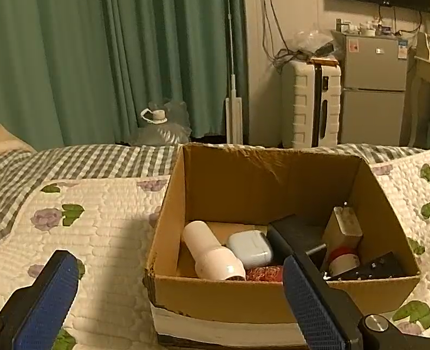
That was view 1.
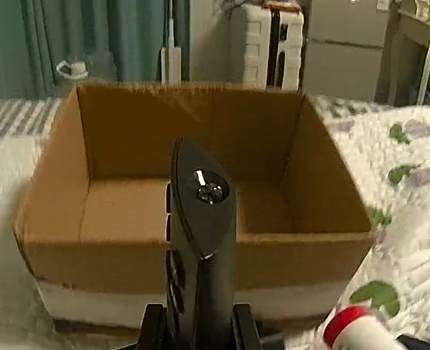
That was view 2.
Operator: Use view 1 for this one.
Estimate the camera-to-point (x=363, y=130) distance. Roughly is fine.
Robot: Measured from the camera, point (x=363, y=130) is 1.8 meters away.
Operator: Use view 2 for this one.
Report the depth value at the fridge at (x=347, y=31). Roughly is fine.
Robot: The estimated depth of the fridge at (x=347, y=31) from the camera is 1.7 meters.
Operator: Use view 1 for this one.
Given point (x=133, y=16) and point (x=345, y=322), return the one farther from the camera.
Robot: Of the two, point (x=133, y=16) and point (x=345, y=322), the farther is point (x=133, y=16).
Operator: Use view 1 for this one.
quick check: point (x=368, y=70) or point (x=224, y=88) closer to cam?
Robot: Of point (x=368, y=70) and point (x=224, y=88), the lower depth value goes to point (x=368, y=70).
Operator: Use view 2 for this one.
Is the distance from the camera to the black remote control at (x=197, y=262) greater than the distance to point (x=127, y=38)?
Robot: No.
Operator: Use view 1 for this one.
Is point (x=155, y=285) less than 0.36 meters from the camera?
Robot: Yes.
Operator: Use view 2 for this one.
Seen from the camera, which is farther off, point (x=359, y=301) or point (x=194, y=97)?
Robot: Of the two, point (x=359, y=301) and point (x=194, y=97), the farther is point (x=194, y=97).
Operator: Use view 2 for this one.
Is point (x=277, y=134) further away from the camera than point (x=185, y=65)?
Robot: No.
